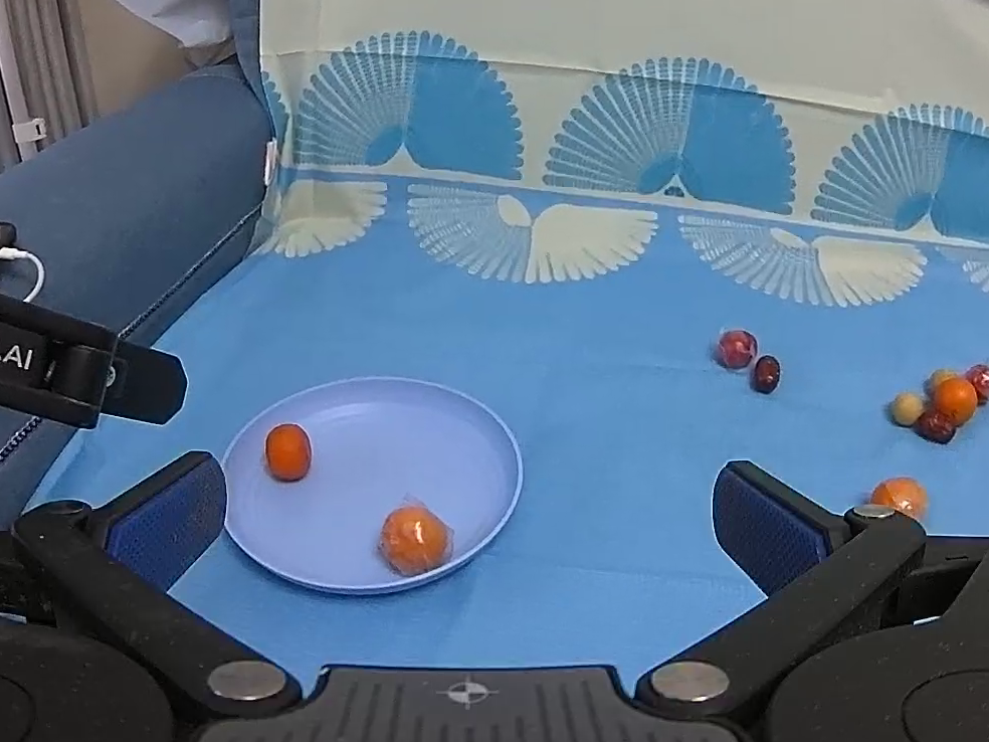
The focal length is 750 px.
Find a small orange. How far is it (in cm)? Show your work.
Pixel: (417, 544)
Edges: (388, 515), (438, 566)
Size in pixels = √((438 − 388)² + (566 − 515)²) = 71 px
Physical size ≈ 4.2 cm
Depth = focal length × physical size ÷ size in pixels = 750 × 4.2 ÷ 71 = 44.4 cm
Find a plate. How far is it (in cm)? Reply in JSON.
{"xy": [389, 444], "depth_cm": 52.1}
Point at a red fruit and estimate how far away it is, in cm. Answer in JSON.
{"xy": [736, 349], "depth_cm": 58.4}
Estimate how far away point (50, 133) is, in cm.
107.3
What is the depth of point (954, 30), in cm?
67.0
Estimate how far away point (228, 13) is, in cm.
84.9
